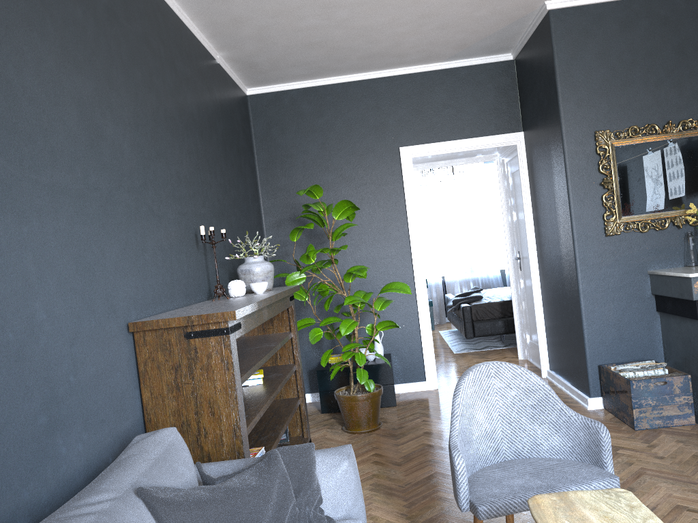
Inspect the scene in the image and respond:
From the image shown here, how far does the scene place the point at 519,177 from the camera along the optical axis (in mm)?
5989

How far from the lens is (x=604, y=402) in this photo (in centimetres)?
442

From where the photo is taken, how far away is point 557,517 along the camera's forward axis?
5.53ft

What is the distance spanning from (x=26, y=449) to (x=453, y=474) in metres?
1.43

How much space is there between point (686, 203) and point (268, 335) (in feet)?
10.4

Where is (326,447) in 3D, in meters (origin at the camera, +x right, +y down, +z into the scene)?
(-0.16, 1.25, 4.31)

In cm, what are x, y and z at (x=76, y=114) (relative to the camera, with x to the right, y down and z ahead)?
(-103, -59, 230)

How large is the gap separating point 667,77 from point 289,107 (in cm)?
315

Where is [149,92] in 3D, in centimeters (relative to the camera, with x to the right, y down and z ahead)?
(-103, -92, 311)

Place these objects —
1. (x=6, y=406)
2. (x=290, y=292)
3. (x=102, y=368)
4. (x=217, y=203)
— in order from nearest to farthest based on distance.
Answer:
(x=6, y=406) → (x=102, y=368) → (x=290, y=292) → (x=217, y=203)

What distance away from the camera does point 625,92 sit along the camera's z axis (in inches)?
173

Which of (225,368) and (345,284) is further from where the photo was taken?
(345,284)

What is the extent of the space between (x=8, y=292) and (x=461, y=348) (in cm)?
643

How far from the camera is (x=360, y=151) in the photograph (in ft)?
18.5

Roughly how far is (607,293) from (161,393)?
3323 millimetres

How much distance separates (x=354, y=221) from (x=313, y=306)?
2.91 feet

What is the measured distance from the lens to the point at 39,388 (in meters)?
1.86

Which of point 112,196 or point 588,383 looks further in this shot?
point 588,383

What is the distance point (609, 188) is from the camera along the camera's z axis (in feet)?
14.4

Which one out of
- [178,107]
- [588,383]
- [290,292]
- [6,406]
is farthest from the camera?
[588,383]

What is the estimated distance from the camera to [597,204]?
443 centimetres

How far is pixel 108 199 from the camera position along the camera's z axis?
2.48 meters

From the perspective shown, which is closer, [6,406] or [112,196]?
[6,406]
